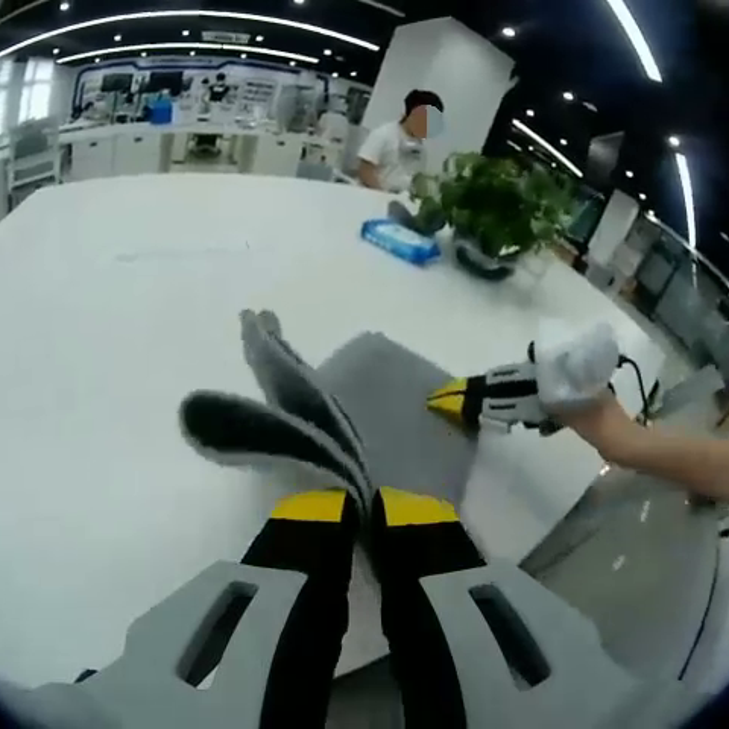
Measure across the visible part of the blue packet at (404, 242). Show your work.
Actual span ≈ 17.9 cm
Edges: (363, 223), (435, 257)
Apparent span = √((435 - 363)² + (257 - 223)²) = 80 px
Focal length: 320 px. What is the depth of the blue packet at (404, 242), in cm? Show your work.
Depth = focal length · actual span / apparent span = 320 · 17.9 / 80 = 71.6 cm
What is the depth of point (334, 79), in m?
4.279
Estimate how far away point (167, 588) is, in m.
0.148
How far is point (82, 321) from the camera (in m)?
0.287
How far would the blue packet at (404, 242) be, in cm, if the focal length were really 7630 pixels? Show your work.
Depth = focal length · actual span / apparent span = 7630 · 17.9 / 80 = 1707.2 cm
